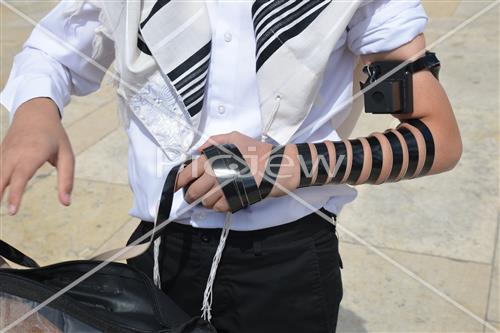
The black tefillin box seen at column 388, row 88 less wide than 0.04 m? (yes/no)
No
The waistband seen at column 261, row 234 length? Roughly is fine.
Approximately 0.3 m.
